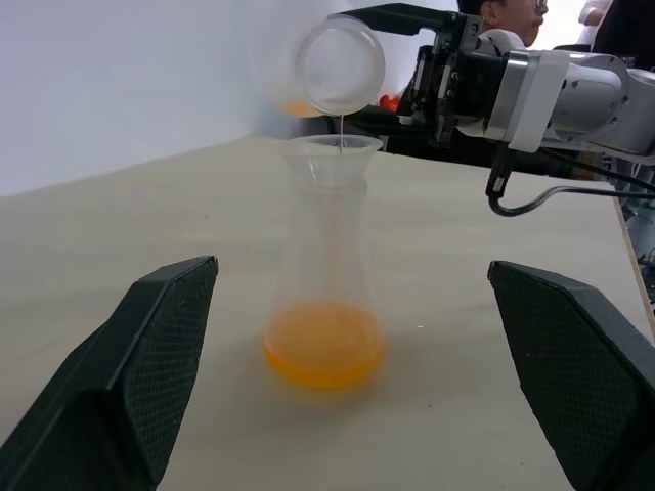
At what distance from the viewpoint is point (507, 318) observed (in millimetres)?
95

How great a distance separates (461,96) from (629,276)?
12.24 inches

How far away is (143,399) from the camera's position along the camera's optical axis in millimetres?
63

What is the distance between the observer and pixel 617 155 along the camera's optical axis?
26.7 cm

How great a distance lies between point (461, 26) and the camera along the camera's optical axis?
22.4 centimetres

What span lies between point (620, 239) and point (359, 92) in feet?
1.398

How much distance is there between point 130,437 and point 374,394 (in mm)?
200

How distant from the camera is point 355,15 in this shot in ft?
0.759

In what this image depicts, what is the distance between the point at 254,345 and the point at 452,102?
0.198 meters

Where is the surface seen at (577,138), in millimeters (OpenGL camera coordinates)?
(160, 69, -255)

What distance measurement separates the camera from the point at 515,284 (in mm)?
91

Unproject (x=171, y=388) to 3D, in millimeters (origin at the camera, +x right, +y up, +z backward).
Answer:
(-28, -26, -72)

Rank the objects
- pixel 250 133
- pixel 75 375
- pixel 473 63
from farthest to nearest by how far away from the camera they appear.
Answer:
pixel 250 133 > pixel 473 63 > pixel 75 375

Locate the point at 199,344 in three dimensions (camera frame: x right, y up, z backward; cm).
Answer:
(-2.8, -2.1, -8.8)

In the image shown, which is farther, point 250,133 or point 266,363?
point 250,133

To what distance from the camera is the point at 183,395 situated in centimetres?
7.7

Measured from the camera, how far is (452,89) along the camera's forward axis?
22.5cm

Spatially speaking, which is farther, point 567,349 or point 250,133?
point 250,133

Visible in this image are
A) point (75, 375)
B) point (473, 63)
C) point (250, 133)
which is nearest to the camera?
point (75, 375)

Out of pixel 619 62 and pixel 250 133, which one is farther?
pixel 250 133

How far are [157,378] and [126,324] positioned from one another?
1.1 cm

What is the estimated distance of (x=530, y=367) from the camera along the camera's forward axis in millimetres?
83
